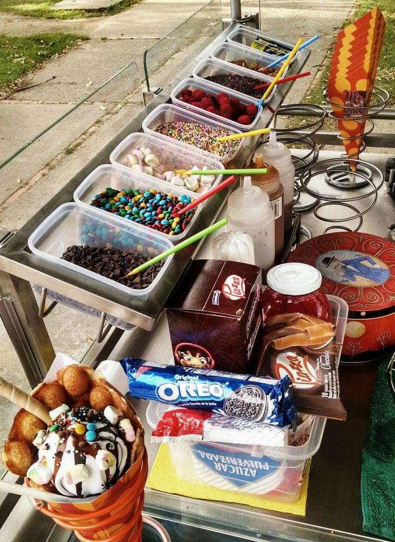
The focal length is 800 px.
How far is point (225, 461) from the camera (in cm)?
91.3
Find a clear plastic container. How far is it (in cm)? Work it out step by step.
Location: (251, 458)
Edge pixels: (200, 484), (346, 321)
Apparent span = √((346 - 200)² + (484 - 321)²) = 219 px
Actual span ≈ 25.0 cm
Distance from the camera = focal length × actual span / apparent span = 800 × 25.0 / 219 = 91.3 cm
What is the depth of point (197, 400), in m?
0.886
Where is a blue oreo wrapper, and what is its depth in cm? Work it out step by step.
Location: (213, 392)
Edge pixels: (126, 374), (294, 406)
Apparent span = √((294 - 126)² + (406 - 374)²) = 171 px
Actual span ≈ 18.7 cm
Distance from the camera = focal length × actual span / apparent span = 800 × 18.7 / 171 = 87.5 cm
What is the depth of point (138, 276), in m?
0.966
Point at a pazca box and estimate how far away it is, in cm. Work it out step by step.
Location: (216, 316)
Edge pixels: (207, 368), (225, 261)
Apparent span = √((225 - 207)² + (368 - 261)²) = 109 px
Actual span ≈ 12.3 cm
Distance from the camera = focal length × actual span / apparent span = 800 × 12.3 / 109 = 90.3 cm
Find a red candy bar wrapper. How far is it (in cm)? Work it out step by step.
Location: (215, 429)
Edge pixels: (158, 424), (287, 434)
Apparent span = √((287 - 158)² + (434 - 424)²) = 129 px
Actual span ≈ 14.2 cm
Distance from the camera = focal length × actual span / apparent span = 800 × 14.2 / 129 = 88.1 cm
